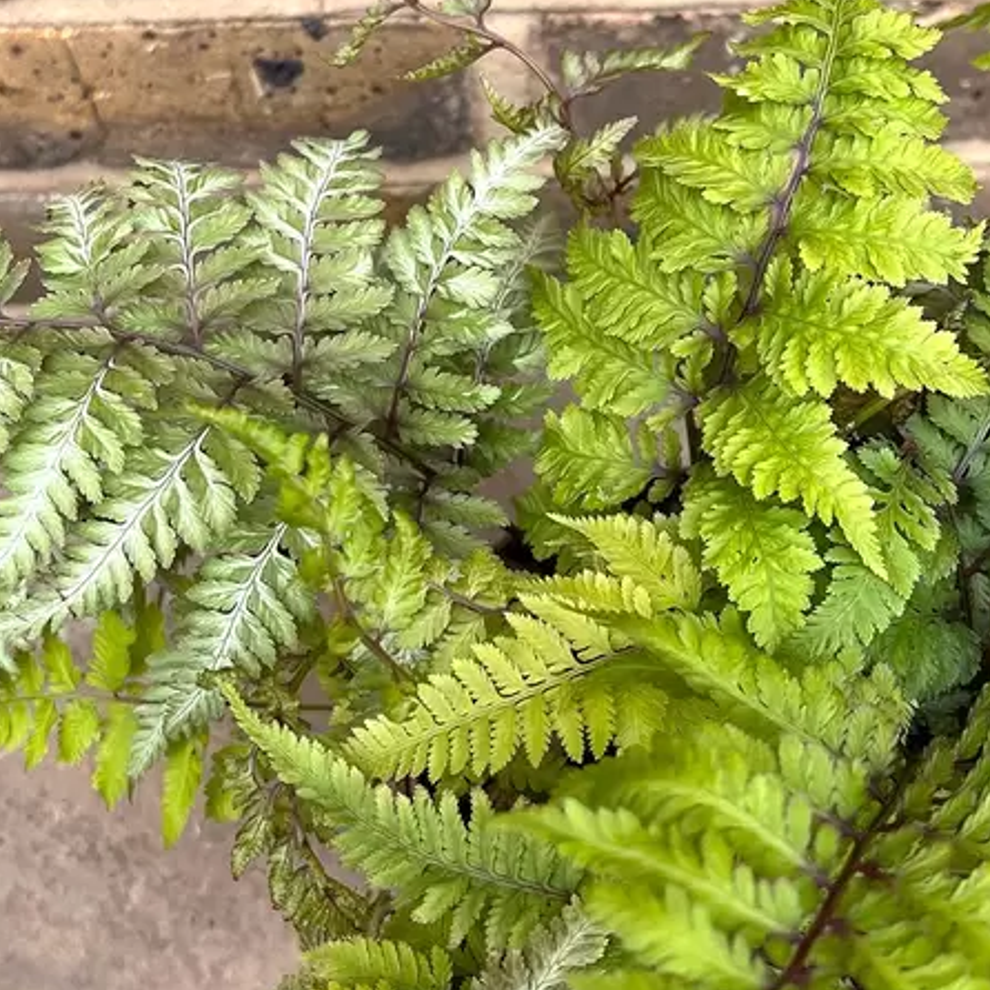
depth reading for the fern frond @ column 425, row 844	40.9cm
